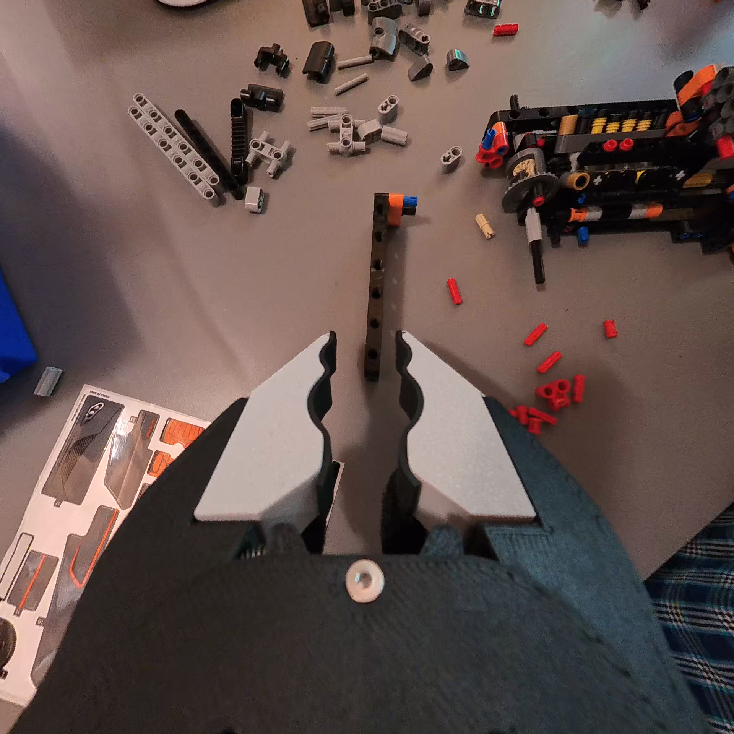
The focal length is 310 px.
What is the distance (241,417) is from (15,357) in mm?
178

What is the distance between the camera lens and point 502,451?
0.076m

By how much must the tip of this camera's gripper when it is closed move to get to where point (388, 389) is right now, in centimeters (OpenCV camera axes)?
(1.2, 2.8, 2.6)

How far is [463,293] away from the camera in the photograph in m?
0.185

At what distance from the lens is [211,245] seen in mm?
193

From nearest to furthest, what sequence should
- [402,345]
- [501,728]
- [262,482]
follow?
[501,728], [262,482], [402,345]

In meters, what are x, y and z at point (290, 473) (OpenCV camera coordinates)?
(-0.018, 0.024, 0.071)

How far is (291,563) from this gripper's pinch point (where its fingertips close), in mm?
112

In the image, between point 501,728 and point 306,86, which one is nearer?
point 501,728

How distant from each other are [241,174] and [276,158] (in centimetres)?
2.4

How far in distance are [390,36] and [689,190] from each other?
21.1cm

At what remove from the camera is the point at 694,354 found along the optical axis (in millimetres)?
175

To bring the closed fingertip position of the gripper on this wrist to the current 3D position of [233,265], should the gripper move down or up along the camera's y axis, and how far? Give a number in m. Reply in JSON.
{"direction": "up", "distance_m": 0.047}

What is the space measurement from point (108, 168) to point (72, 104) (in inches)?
2.29

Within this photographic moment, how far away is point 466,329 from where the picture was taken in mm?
182

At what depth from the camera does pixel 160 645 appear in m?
0.043

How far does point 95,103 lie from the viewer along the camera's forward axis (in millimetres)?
210

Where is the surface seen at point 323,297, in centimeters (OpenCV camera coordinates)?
(-2.6, -4.2, 18.7)

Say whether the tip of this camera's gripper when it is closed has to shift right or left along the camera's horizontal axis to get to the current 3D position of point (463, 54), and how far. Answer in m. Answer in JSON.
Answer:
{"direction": "right", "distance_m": 0.064}

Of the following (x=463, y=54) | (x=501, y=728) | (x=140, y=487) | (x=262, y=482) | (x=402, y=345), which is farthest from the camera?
(x=463, y=54)

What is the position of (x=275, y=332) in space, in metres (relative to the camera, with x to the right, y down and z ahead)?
(-0.055, -0.021, 0.184)

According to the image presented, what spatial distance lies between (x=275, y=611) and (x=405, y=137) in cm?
23.6

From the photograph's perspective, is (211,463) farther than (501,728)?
Yes

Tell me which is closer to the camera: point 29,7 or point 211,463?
point 211,463

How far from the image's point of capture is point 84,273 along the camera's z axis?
0.631 ft

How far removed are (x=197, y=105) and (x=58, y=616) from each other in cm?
31.4

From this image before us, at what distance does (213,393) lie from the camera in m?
0.179
